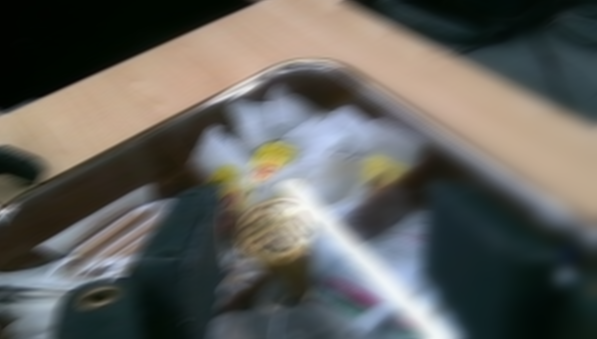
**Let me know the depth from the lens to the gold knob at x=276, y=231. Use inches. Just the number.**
7.4

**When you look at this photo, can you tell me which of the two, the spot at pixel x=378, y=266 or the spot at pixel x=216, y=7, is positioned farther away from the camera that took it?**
spot at pixel x=216, y=7

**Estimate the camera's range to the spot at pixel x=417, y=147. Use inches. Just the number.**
10.7

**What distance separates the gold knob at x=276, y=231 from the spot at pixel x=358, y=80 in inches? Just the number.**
5.8

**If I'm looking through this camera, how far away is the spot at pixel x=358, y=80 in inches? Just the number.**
11.6

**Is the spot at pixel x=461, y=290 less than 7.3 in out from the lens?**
yes

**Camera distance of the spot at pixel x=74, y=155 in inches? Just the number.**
13.7

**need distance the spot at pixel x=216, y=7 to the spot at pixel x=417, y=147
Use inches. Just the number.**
43.4

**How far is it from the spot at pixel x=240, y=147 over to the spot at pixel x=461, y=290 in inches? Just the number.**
8.8

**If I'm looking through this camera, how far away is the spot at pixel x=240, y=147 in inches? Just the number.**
11.6

